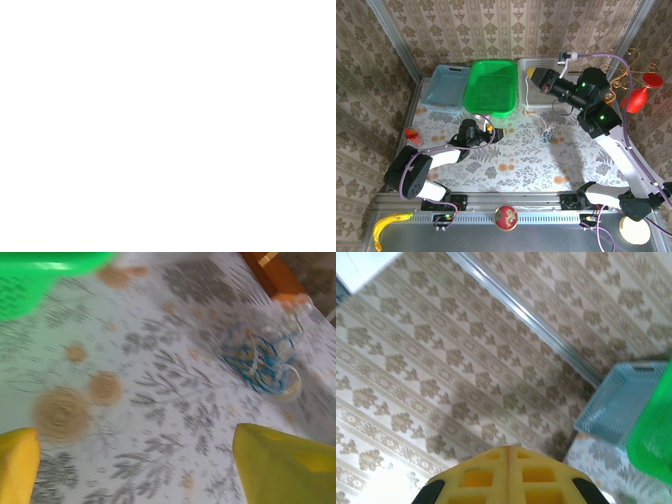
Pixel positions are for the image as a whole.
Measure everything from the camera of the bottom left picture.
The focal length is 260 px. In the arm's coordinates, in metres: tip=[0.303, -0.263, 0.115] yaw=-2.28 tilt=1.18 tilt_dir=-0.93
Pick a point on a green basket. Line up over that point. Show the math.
Green basket: pixel (2, 256)
Spot straight below the gripper: (65, 486)
Gap right in the image ≈ -0.064 m
Gap up in the image ≈ 0.066 m
Image right, in the arm's axes = (cos(yaw), sin(yaw)) = (cos(-2.28), sin(-2.28)) = (-0.651, -0.759)
Image up, in the arm's axes = (-sin(yaw), cos(yaw)) = (0.759, -0.651)
Move = gap right × image right + gap up × image up = -0.064 × (-0.651, -0.759) + 0.066 × (0.759, -0.651) = (0.092, 0.006) m
Goal = tip + move = (0.303, -0.263) + (0.092, 0.006) = (0.395, -0.257) m
Distance to move = √(0.092² + 0.006²) = 0.092 m
Lined up before the move (within 0.02 m)? 0.092 ≥ 0.02, so no
